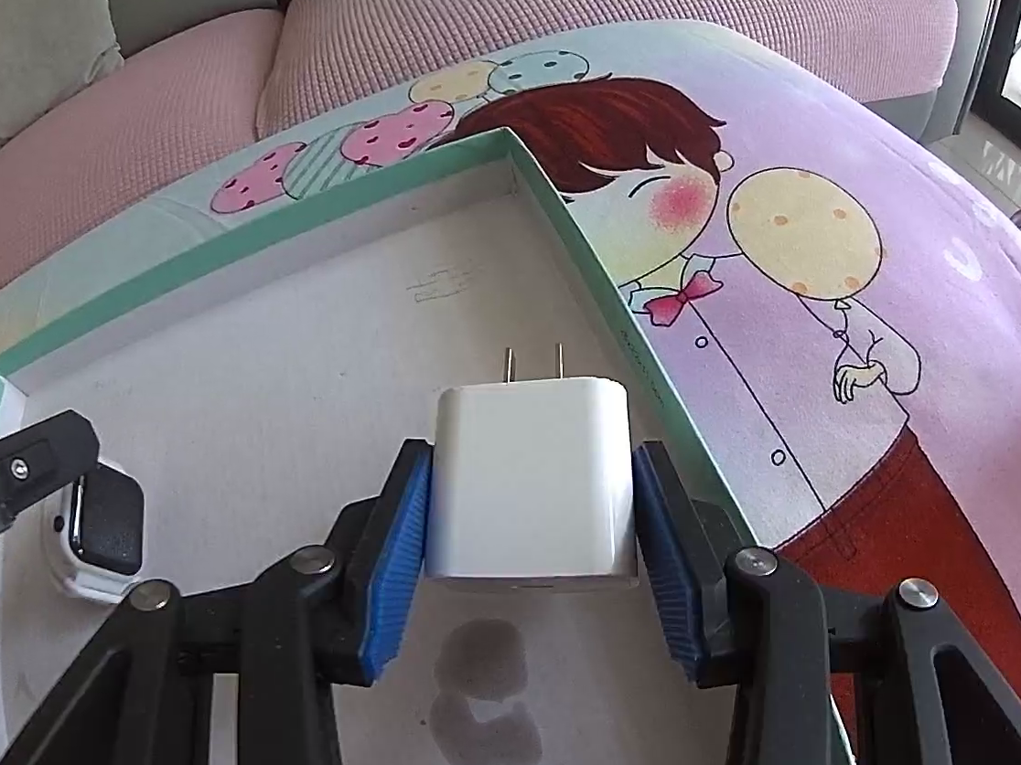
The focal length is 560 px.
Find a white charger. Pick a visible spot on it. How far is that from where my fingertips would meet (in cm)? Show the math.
Where the fingertips would meet: at (532, 462), depth ≈ 12.9 cm
White charger: at (534, 472), depth ≈ 10.4 cm
Ahead = object depth - fingertip depth = 10.4 - 12.9 = -2.5 cm
Right of the fingertips ≈ 0.0 cm
Down from the fingertips ≈ -0.5 cm
Total distance = √(ahead² + right² + down²) = √((-2.5)² + 0.0² + (-0.5)²) = 2.5 cm
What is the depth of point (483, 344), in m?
0.186
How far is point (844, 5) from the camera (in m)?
0.444
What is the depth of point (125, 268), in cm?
26.0
